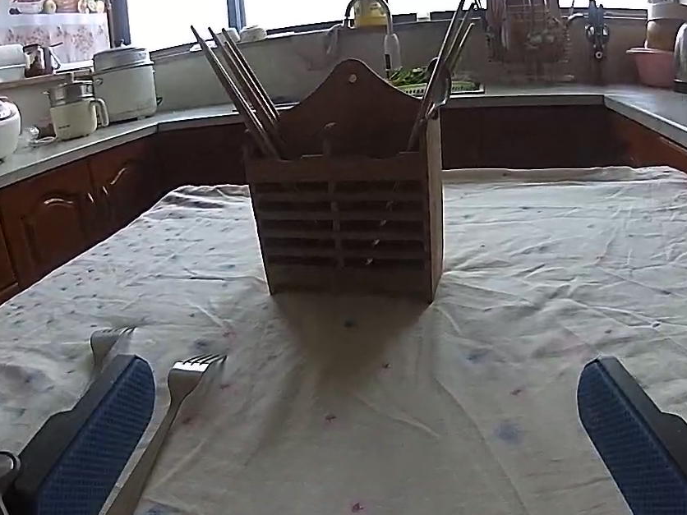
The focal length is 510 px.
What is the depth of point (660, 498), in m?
0.064
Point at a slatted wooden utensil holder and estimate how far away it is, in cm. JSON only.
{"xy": [346, 216], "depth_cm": 38.4}
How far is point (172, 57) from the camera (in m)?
2.153
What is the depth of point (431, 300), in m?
0.386
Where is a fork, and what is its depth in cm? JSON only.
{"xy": [200, 372], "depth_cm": 29.1}
